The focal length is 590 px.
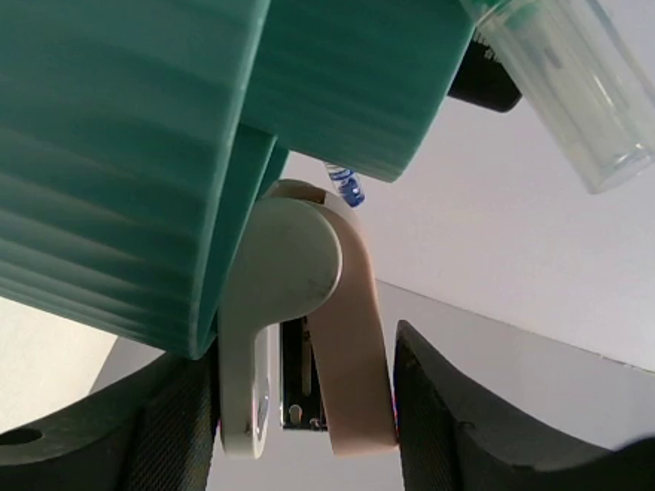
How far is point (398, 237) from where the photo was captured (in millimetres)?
570

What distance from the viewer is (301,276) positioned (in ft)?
0.368

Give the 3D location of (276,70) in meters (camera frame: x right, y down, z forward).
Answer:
(-0.008, -0.028, 0.096)

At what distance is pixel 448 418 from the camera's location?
0.086 metres

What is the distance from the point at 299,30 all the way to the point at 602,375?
645 millimetres

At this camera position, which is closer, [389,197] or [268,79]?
[268,79]

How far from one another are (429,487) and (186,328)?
48 mm

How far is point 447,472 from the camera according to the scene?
0.266ft

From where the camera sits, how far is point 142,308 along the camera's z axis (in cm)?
7.7

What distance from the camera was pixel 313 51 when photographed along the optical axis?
9.1 centimetres

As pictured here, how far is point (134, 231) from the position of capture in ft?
0.204

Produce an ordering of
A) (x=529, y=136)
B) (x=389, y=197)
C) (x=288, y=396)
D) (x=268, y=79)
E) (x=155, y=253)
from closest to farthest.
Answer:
(x=155, y=253) → (x=268, y=79) → (x=288, y=396) → (x=529, y=136) → (x=389, y=197)

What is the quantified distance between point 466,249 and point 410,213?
7.0cm

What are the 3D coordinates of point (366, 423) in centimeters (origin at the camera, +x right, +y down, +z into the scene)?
(0.9, 3.9, 12.5)

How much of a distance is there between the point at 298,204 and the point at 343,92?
0.024 m

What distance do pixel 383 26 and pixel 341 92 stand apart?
13 mm

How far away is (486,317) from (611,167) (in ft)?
1.893

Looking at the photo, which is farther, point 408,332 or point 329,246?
point 408,332

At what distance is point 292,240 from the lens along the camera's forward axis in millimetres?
111

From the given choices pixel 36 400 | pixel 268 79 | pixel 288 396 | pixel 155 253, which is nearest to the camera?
pixel 155 253

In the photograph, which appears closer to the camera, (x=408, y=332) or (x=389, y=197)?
(x=408, y=332)

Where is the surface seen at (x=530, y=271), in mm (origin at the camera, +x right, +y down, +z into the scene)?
(199, 26, 569)

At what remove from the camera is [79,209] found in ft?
0.198
